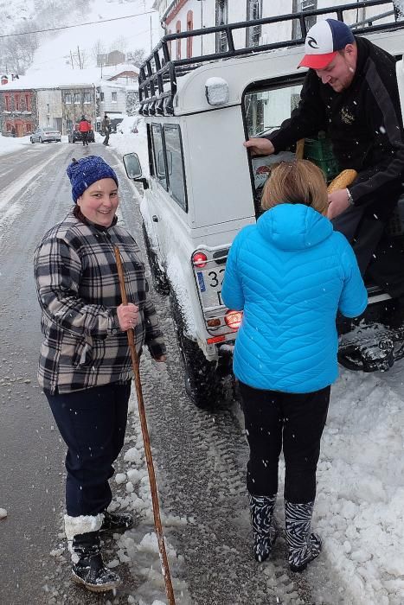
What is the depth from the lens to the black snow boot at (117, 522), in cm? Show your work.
Edge pixels: (102, 522), (133, 522)
Actual span parallel to the image plane: about 17.3 cm
Apparent span = 133 - 102 = 31 px
Focal length: about 550 px
Depth = focal length * actual span / apparent span = 550 * 17.3 / 31 = 306.9 cm
